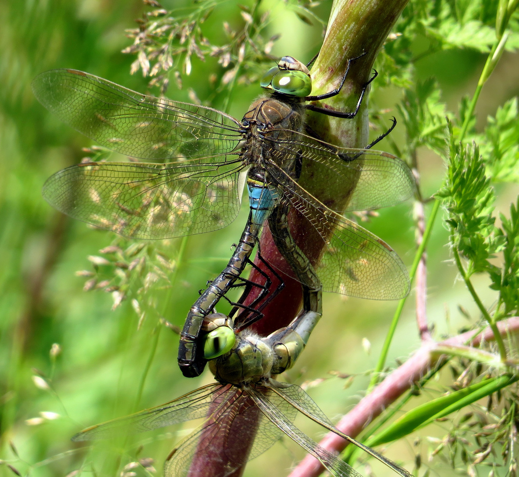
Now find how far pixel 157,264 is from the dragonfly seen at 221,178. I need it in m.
0.024 m

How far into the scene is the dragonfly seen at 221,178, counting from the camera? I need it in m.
0.149 m

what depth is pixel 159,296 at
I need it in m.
0.147 m

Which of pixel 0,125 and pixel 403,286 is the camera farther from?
pixel 0,125

